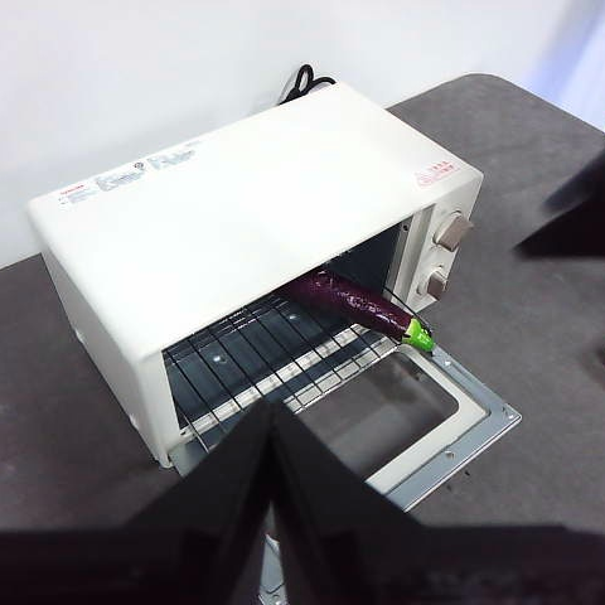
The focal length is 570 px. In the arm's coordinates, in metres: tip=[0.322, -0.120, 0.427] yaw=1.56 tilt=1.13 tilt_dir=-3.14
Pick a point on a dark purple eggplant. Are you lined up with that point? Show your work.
Dark purple eggplant: pixel (354, 301)
Where the gripper would land if it went straight down: below the picture
Offset right in the picture: about 0.074 m
Offset up in the picture: about 0.319 m
Picture right, in the arm's axes = (cos(yaw), sin(yaw)) = (cos(1.56), sin(1.56)) = (0.011, 1.000)
Picture up, in the arm's axes = (-sin(yaw), cos(yaw)) = (-1.000, 0.011)
Move = offset right * picture right + offset up * picture up = 0.074 * (0.011, 1.000) + 0.319 * (-1.000, 0.011) = (-0.318, 0.078) m
Target = tip + move = (0.322, -0.120) + (-0.318, 0.078) = (0.004, -0.042) m
Length of the move = sqrt((-0.318)^2 + 0.078^2) = 0.327 m
Lined up (within 0.02 m)? 0.327 >= 0.02, so no
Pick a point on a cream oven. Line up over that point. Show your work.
Cream oven: pixel (236, 203)
Where the gripper would land if it went straight down: below the picture
Offset right in the picture: about -0.035 m
Offset up in the picture: about 0.345 m
Picture right, in the arm's axes = (cos(yaw), sin(yaw)) = (cos(1.56), sin(1.56)) = (0.011, 1.000)
Picture up, in the arm's axes = (-sin(yaw), cos(yaw)) = (-1.000, 0.011)
Move = offset right * picture right + offset up * picture up = -0.035 * (0.011, 1.000) + 0.345 * (-1.000, 0.011) = (-0.345, -0.031) m
Target = tip + move = (0.322, -0.120) + (-0.345, -0.031) = (-0.023, -0.151) m
Length of the move = sqrt((-0.345)^2 + (-0.031)^2) = 0.346 m
Lined up already (within 0.02 m)? 0.346 >= 0.02, so no
